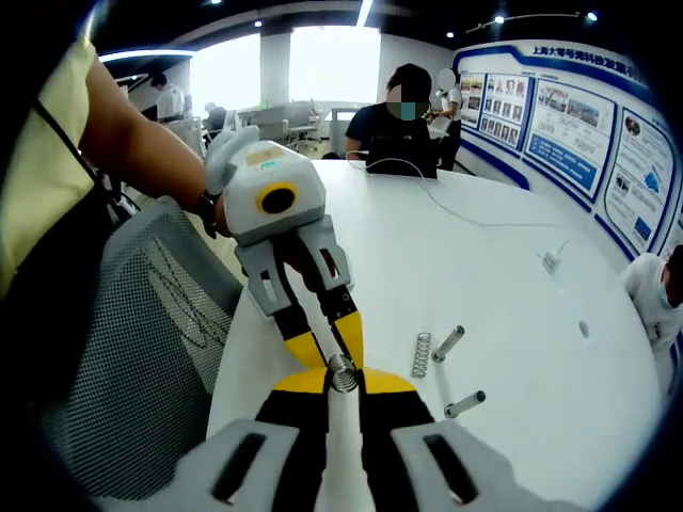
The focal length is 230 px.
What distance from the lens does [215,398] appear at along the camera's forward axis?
17.5 centimetres

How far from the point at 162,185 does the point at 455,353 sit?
16.31 inches

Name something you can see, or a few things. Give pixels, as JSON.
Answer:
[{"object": "grey mesh chair", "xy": [161, 321]}]

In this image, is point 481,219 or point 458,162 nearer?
point 481,219

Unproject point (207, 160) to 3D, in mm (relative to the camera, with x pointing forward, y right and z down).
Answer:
(127, -98, -74)

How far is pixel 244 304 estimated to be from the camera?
0.269 meters

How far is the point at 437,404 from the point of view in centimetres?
18.4

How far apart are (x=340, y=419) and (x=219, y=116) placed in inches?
161.04

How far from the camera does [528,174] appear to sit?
73.30 inches

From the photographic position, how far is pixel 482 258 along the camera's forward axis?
359 mm

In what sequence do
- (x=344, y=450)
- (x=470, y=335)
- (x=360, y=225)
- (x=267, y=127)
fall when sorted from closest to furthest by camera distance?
(x=344, y=450)
(x=470, y=335)
(x=360, y=225)
(x=267, y=127)

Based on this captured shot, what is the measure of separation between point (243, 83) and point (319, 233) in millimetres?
4870

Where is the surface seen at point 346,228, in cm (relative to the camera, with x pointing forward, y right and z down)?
(40.3, 0.1, -6.3)

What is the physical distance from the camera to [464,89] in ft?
8.979

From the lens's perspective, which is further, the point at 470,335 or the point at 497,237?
the point at 497,237

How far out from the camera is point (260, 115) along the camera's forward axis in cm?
343.7

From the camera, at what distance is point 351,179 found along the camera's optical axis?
0.584 m

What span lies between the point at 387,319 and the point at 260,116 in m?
4.629
